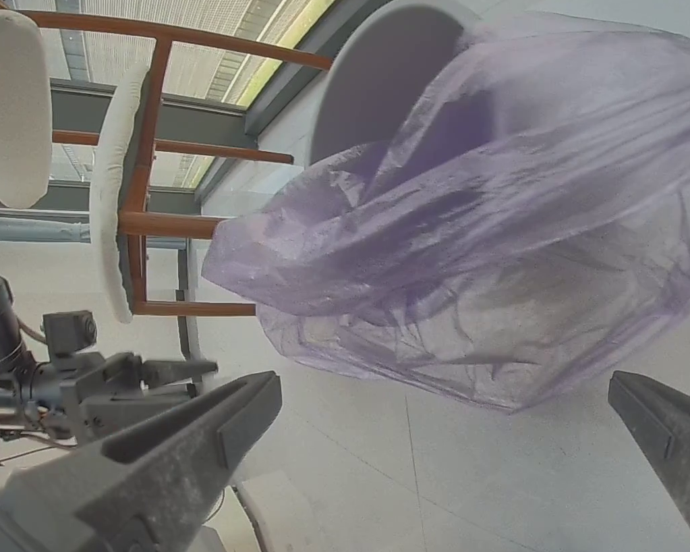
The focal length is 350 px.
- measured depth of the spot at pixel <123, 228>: 38.8 centimetres
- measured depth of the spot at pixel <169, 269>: 325.8 centimetres
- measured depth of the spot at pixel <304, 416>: 103.5 centimetres
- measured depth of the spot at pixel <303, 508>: 121.8 centimetres
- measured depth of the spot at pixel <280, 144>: 106.1 centimetres
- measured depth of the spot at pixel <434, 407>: 54.9 centimetres
